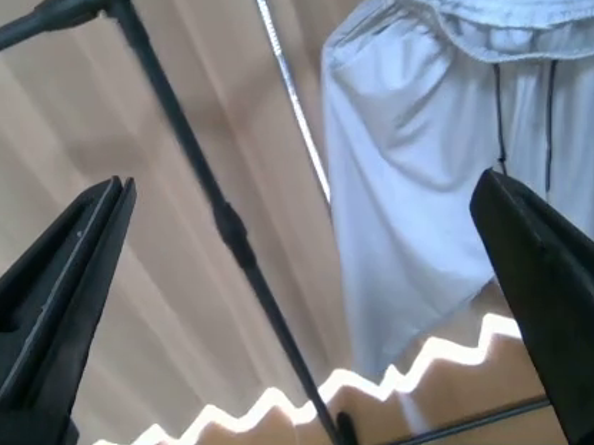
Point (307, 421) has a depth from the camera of 1.286 m.
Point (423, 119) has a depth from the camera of 0.607 m.
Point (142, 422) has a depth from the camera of 1.304 m.
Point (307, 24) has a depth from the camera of 0.684 m.
